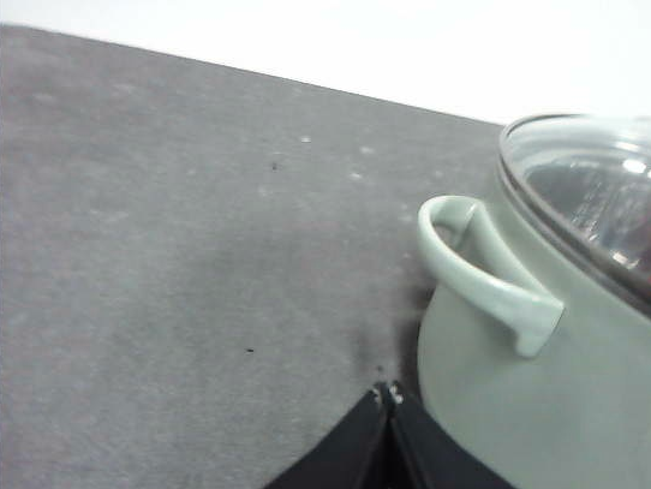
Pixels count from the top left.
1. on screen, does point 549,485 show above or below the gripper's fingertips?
below
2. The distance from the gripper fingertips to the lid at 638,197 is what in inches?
9.8 inches
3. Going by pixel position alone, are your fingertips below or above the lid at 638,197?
below
